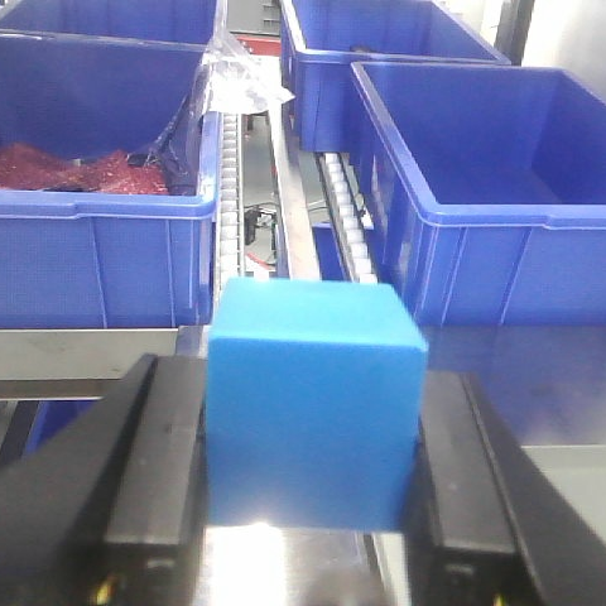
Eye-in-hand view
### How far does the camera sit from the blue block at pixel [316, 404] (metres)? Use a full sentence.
The camera sees the blue block at pixel [316, 404] at a depth of 0.096 metres.

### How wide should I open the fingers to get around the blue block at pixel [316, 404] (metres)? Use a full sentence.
The physical width of the blue block at pixel [316, 404] comes out to 0.033 metres.

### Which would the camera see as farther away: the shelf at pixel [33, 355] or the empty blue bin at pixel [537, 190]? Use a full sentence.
Between the shelf at pixel [33, 355] and the empty blue bin at pixel [537, 190], the greater distance from the camera belongs to the empty blue bin.

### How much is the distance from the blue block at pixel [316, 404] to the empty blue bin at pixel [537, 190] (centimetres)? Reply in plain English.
Straight-line distance, the blue block at pixel [316, 404] to the empty blue bin at pixel [537, 190]: 98.2 centimetres.

